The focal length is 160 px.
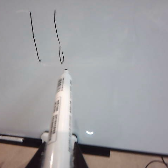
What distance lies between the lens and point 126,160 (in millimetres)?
1271

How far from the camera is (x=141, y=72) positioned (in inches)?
16.05

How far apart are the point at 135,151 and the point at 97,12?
0.447 meters

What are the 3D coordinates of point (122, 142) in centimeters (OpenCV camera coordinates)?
(12.7, 19.3, 53.4)

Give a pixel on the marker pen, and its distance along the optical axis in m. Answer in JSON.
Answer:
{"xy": [61, 105], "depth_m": 0.119}

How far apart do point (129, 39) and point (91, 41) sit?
88 mm

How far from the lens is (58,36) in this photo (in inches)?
15.92

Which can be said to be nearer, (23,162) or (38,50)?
(38,50)

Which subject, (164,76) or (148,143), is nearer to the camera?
(164,76)

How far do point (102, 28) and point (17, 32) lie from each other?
8.81 inches

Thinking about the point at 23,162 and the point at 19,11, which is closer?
the point at 19,11

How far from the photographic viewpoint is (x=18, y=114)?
0.568m

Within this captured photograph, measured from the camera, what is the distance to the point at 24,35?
42.1 cm

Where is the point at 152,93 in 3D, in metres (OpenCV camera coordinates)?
(0.180, 0.025, 0.430)

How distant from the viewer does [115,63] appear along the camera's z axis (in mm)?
409

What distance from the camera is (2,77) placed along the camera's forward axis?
0.505 metres

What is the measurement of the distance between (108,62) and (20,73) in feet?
0.885

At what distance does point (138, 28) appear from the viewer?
361 mm
